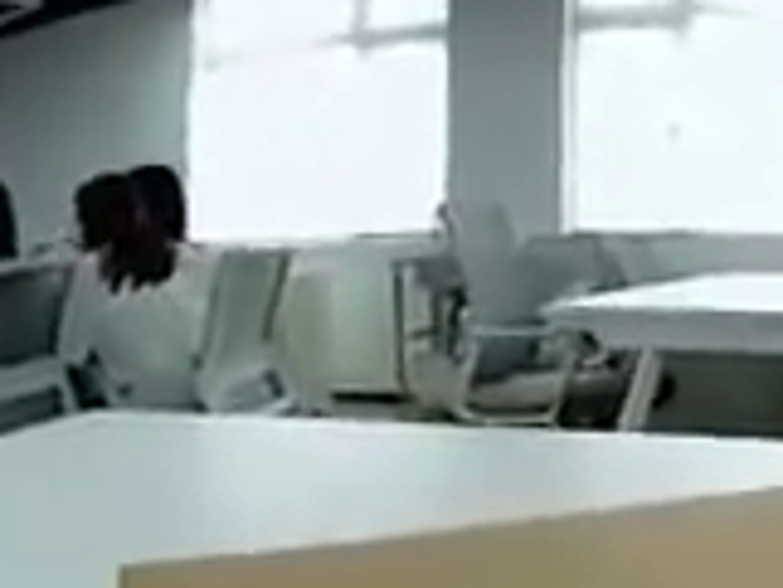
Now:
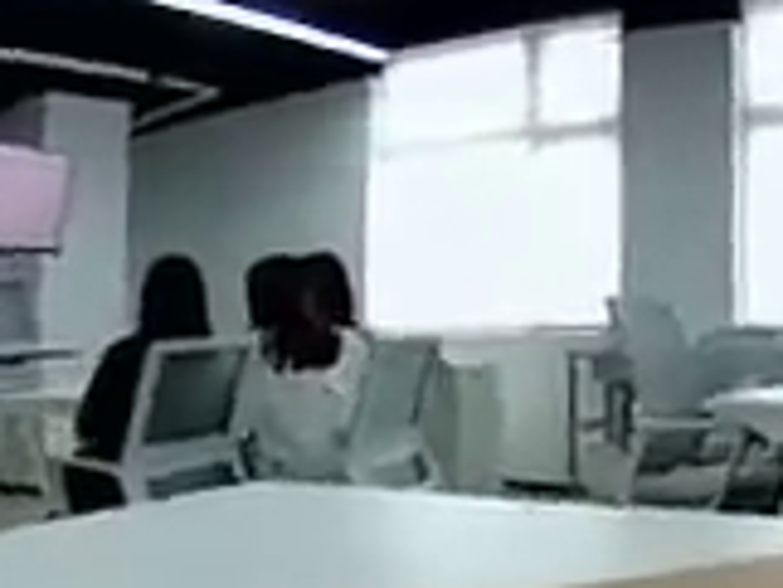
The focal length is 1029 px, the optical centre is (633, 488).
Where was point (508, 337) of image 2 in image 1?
[333, 247]
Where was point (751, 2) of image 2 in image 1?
out of view
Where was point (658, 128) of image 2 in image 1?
[488, 33]
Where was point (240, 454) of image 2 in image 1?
[70, 378]
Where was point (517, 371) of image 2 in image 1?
[343, 281]
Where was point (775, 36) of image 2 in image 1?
out of view
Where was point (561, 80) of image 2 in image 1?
out of view
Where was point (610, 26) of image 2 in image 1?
out of view
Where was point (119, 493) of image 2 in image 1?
out of view
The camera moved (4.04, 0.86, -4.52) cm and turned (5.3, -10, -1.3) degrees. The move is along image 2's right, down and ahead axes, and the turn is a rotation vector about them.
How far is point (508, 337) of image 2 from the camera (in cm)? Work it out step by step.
Match in image 1: (333, 247)
Lens distortion: too large to triangulate
Depth: about 546.0 cm
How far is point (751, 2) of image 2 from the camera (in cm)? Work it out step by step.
Match in image 1: out of view, so can't triangulate
Depth: about 492.8 cm
